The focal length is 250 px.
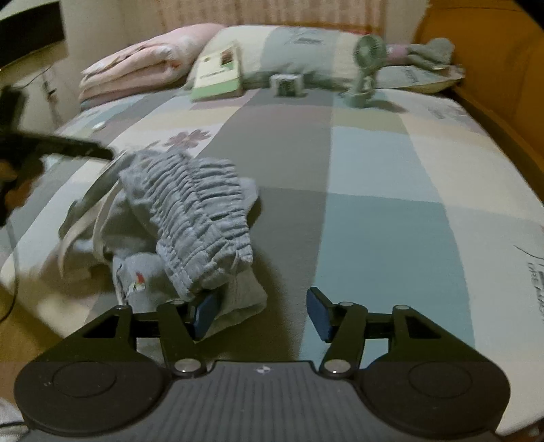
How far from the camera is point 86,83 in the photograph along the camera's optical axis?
3.304 feet

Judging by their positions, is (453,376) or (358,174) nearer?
(453,376)

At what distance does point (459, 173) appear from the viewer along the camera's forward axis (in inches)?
14.07

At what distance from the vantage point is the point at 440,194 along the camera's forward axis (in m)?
0.324

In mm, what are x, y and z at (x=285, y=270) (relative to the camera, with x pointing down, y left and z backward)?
(39, -22, -267)

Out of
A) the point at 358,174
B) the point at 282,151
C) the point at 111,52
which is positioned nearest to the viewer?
the point at 358,174

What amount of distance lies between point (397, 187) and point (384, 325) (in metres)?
0.321

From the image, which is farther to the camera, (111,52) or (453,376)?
(111,52)

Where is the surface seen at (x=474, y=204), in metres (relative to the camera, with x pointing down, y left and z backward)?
(-0.046, -0.335, -0.301)

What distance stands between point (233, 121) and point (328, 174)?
30.7cm

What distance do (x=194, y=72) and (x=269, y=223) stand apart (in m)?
0.835

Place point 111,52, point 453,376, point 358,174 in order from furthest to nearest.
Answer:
point 111,52 → point 358,174 → point 453,376

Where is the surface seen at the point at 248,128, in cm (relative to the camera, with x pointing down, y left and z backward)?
(-23.0, 3.7, -52.3)

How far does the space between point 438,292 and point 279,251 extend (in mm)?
186

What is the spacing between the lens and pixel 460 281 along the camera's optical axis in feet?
0.729

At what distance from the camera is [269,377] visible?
0.174 feet

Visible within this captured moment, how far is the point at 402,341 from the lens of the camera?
0.063 metres

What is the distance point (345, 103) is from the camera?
0.592m

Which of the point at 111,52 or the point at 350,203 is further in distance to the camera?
the point at 111,52

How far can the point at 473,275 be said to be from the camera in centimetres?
22.3

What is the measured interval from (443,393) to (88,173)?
67.5 centimetres

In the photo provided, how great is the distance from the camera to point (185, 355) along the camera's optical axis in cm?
6.1

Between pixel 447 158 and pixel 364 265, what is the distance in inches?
13.36
